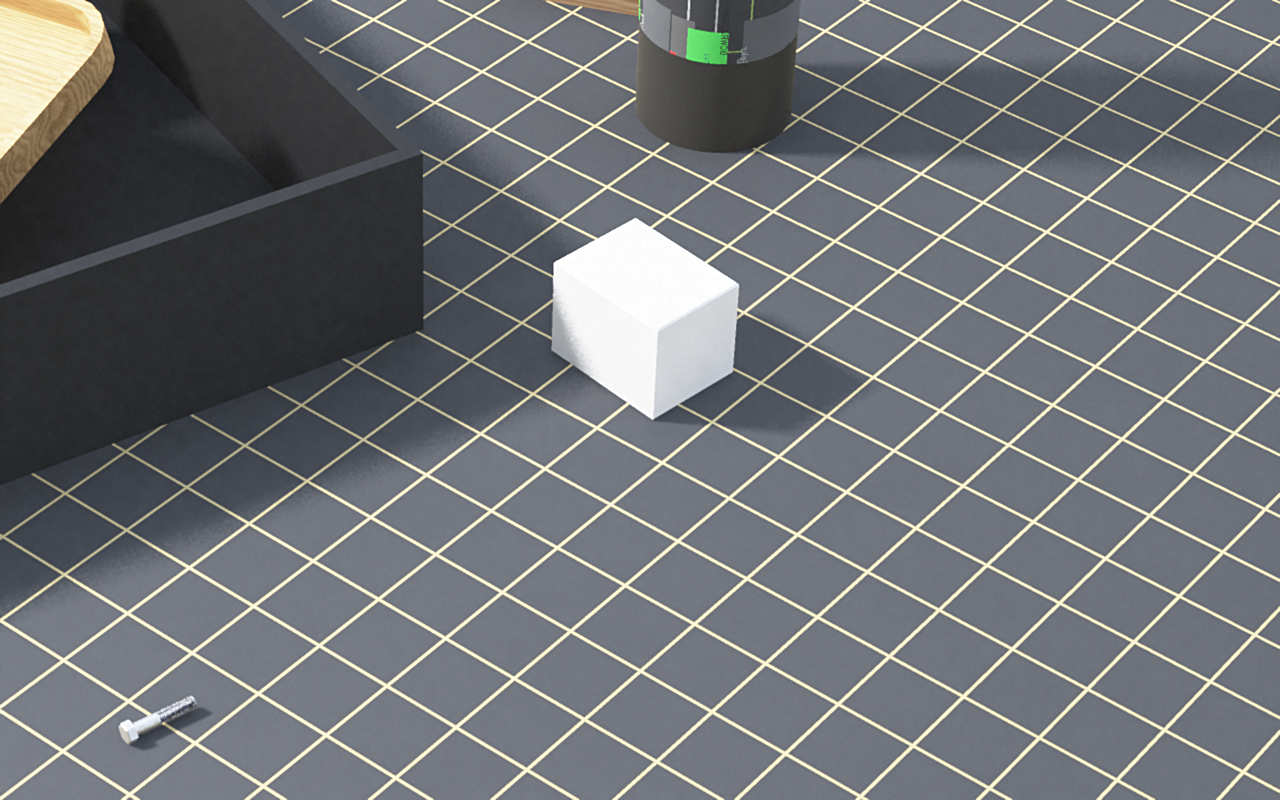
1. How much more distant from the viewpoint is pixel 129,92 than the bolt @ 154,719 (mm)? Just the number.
259
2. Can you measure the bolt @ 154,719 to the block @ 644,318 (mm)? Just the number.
220
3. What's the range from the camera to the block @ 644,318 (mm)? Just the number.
1120
